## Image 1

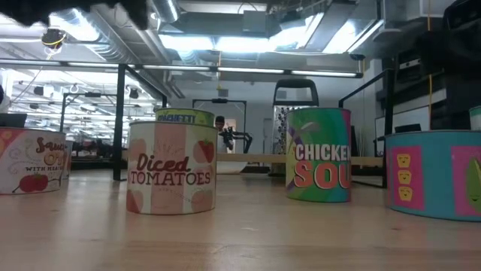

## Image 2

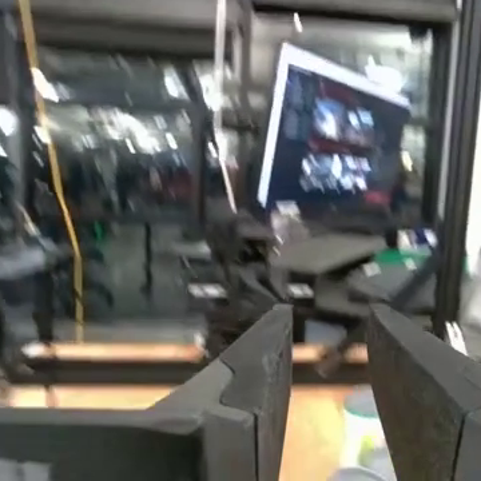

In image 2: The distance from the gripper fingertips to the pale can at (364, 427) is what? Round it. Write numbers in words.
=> seventeen inches
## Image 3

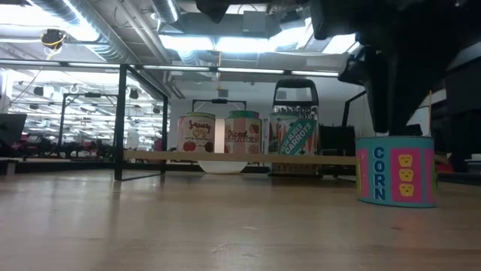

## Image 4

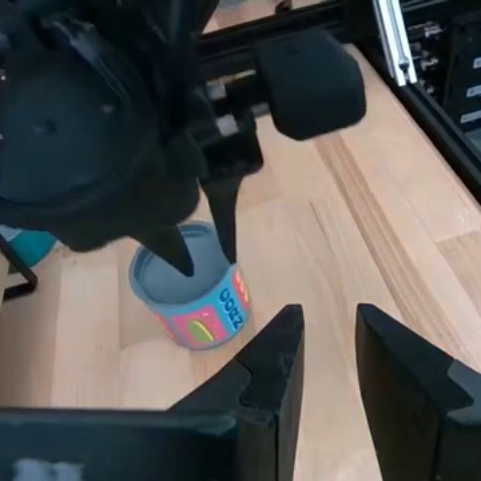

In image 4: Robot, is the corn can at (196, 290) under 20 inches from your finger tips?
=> yes
